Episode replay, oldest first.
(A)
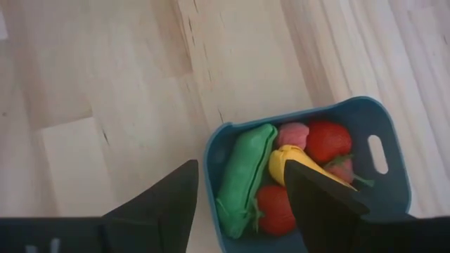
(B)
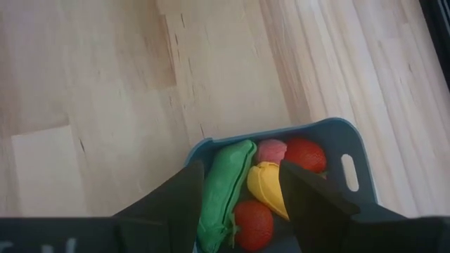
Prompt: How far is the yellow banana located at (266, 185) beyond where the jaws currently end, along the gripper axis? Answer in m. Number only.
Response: 0.059

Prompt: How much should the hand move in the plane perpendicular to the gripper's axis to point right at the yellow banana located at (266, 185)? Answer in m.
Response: 0.024 to the right; 0.052 down

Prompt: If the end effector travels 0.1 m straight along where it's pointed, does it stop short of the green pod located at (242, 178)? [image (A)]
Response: No.

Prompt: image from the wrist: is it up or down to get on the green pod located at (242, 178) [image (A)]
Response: down

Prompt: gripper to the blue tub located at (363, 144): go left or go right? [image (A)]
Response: right

